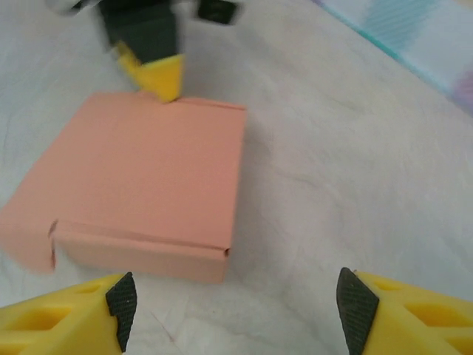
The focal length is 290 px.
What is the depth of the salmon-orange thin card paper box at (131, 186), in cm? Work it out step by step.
Actual size ≈ 14.0 cm
Edge pixels: (25, 177), (236, 195)
Size in pixels = √((236 − 25)² + (195 − 177)²) = 212 px
Distance = focal length × actual size ÷ size in pixels = 290 × 14.0 ÷ 212 = 19.2 cm
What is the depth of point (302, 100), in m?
0.339
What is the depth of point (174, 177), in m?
0.202
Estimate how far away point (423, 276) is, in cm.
23.3
